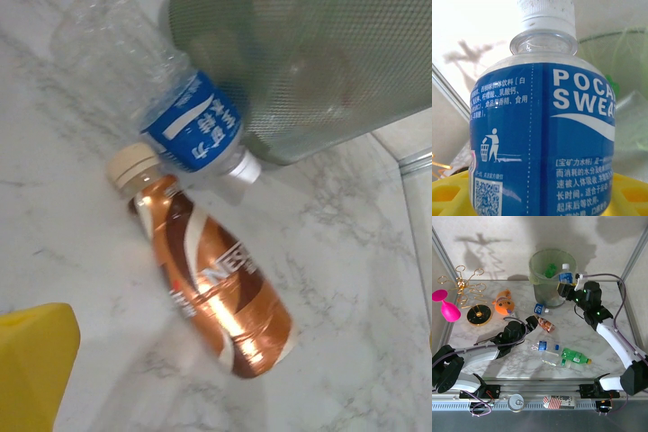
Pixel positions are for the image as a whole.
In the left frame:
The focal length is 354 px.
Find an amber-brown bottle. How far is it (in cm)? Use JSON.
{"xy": [212, 288], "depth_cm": 20.9}
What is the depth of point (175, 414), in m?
0.218
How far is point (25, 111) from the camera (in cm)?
20.5
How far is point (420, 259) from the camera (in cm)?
69.6
